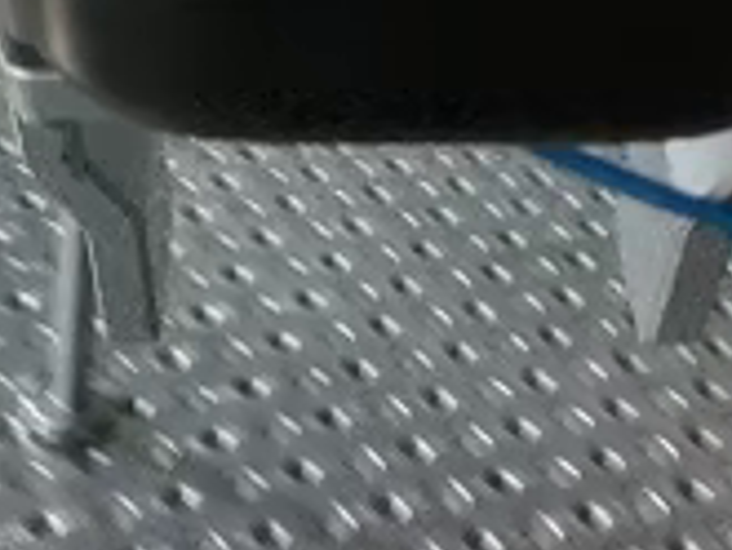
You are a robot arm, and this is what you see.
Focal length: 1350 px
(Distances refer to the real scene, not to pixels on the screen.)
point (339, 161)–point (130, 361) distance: 11.8 centimetres
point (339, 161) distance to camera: 40.4 centimetres
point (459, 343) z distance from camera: 34.1 centimetres
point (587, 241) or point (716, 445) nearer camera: point (716, 445)
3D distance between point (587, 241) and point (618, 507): 10.9 centimetres
